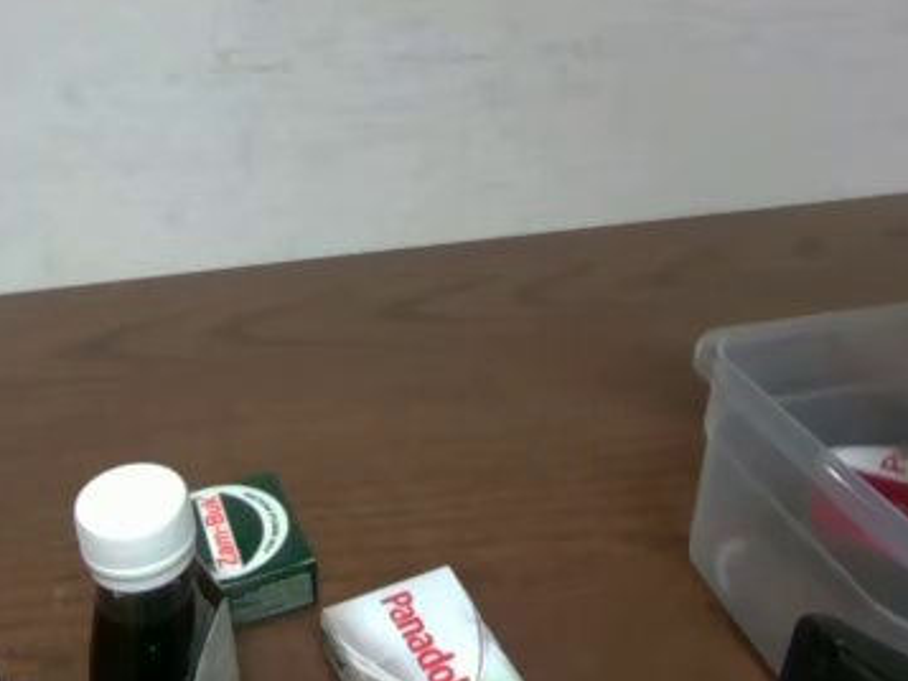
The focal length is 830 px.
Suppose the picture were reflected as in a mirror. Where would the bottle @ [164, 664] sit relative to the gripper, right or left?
right
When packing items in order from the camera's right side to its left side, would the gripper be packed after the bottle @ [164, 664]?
no
